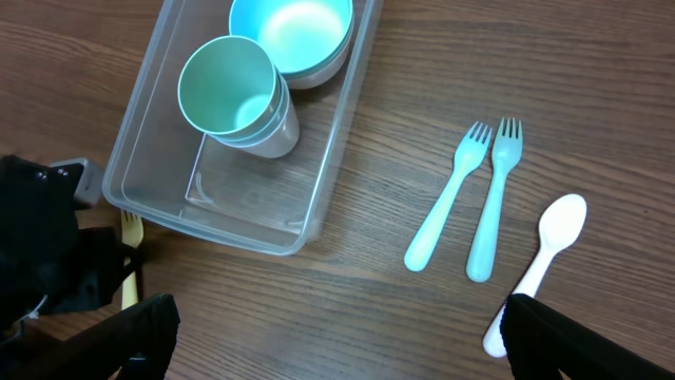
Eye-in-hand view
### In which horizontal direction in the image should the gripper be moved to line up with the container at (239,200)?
left

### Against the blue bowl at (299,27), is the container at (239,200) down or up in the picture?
down

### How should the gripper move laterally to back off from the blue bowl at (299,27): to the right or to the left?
right

